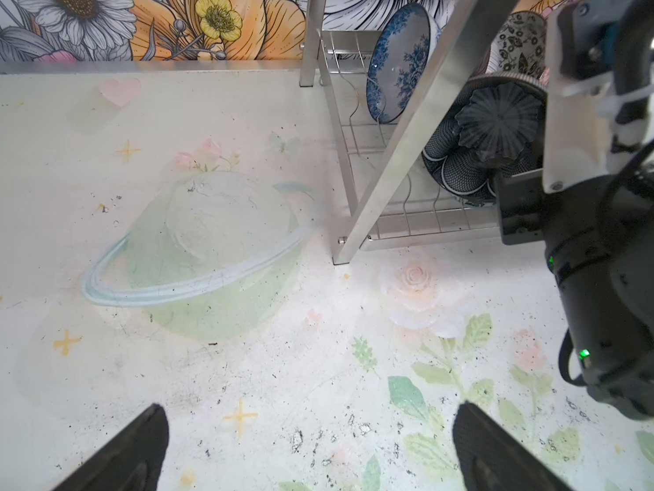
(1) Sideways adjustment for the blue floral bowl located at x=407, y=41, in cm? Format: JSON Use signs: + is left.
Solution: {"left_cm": -12.4}
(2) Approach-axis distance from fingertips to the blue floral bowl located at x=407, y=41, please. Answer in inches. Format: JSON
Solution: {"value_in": 15.0}
